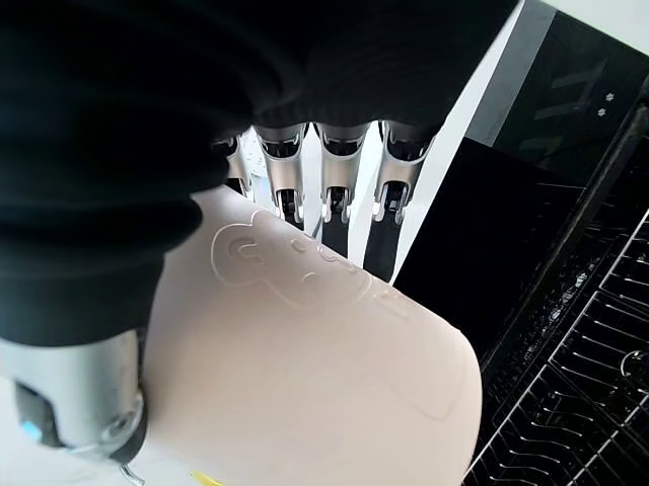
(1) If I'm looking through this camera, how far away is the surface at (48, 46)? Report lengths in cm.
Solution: ~3.7 cm
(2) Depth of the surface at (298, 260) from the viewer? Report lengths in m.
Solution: ~0.096 m
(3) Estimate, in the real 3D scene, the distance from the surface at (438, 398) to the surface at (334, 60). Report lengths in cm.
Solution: ~8.7 cm
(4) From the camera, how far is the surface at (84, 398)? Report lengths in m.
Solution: ~0.062 m
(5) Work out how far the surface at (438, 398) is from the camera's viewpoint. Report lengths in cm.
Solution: ~8.9 cm
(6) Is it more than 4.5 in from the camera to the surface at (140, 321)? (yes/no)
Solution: No
